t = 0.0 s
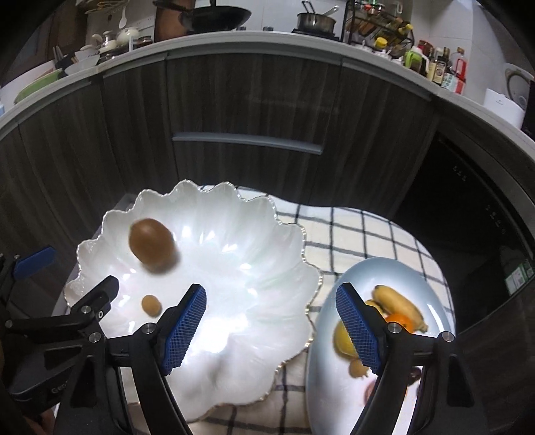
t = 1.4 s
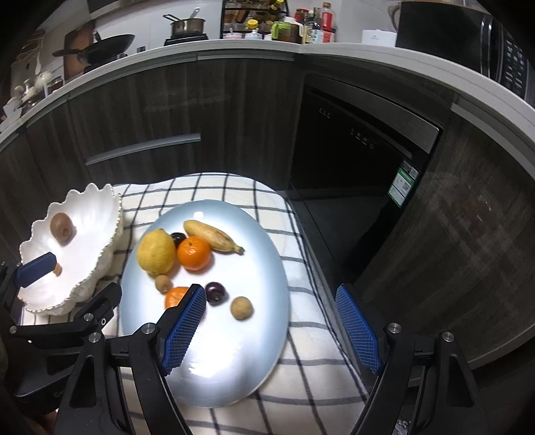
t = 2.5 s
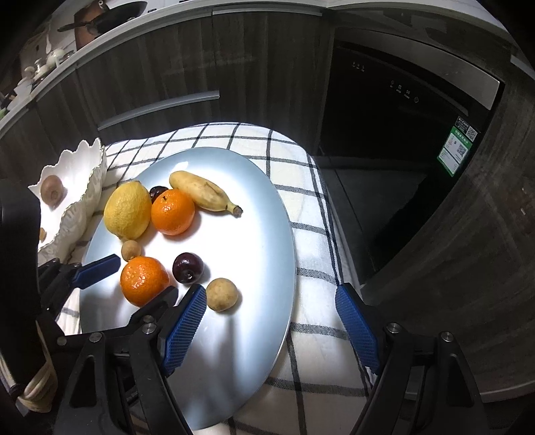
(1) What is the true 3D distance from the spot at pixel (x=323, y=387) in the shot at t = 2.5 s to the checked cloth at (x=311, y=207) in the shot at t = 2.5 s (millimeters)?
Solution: 182
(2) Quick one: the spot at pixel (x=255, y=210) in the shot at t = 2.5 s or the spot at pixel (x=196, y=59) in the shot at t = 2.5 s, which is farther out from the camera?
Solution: spot at pixel (x=196, y=59) in the shot at t = 2.5 s
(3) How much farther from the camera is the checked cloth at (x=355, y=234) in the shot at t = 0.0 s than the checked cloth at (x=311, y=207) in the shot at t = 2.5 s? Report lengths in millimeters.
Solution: 105
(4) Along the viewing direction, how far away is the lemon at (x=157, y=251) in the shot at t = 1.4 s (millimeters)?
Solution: 237
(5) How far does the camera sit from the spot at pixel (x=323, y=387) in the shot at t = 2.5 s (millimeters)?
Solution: 123
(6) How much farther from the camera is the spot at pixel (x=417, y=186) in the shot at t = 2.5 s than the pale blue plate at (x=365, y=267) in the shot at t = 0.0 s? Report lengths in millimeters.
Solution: 42
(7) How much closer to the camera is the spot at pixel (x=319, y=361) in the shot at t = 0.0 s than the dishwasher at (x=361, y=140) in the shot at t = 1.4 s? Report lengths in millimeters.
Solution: 246
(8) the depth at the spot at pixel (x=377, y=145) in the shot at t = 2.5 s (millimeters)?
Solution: 415
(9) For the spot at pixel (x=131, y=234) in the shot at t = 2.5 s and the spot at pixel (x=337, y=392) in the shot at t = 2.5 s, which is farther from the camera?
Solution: spot at pixel (x=131, y=234) in the shot at t = 2.5 s
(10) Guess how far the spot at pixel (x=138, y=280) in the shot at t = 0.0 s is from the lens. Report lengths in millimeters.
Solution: 228
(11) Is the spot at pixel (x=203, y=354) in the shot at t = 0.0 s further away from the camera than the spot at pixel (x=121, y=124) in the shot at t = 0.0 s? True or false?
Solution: false
